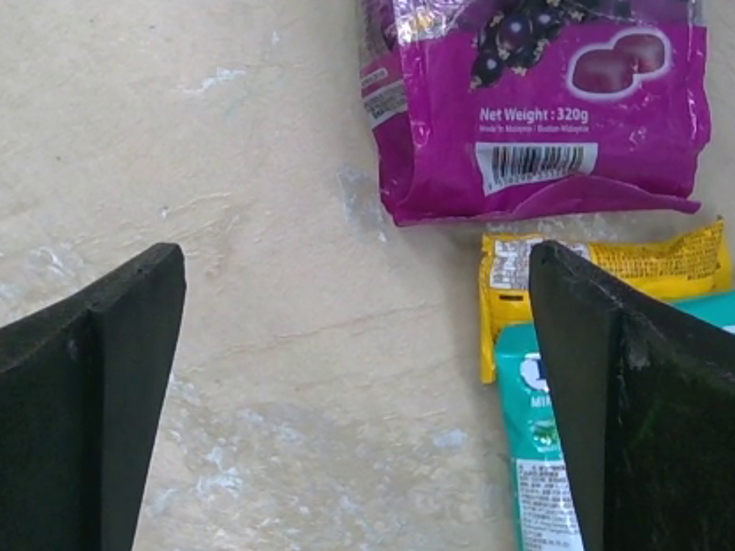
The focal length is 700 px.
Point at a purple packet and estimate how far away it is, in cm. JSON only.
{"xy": [534, 58], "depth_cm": 26.3}
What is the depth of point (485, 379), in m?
0.293
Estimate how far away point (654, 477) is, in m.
0.087
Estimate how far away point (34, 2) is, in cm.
29.6
